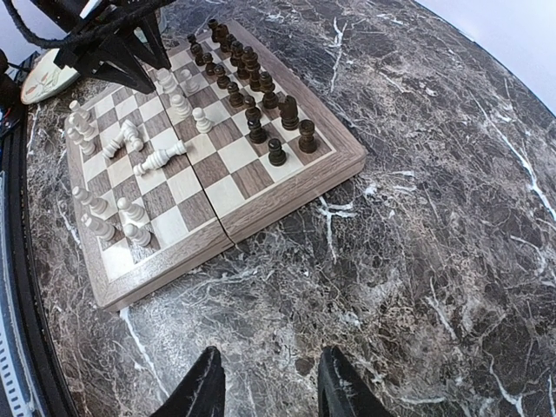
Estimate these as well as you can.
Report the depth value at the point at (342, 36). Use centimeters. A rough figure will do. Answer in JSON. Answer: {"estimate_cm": 37}
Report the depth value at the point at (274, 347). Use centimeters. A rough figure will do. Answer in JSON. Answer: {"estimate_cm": 23}
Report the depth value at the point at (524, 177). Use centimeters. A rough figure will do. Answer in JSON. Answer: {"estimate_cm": 25}
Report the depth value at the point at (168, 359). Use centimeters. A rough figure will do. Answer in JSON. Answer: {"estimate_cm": 24}
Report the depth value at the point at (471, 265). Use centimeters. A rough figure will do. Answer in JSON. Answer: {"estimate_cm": 23}
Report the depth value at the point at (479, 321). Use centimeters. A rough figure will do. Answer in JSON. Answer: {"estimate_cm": 21}
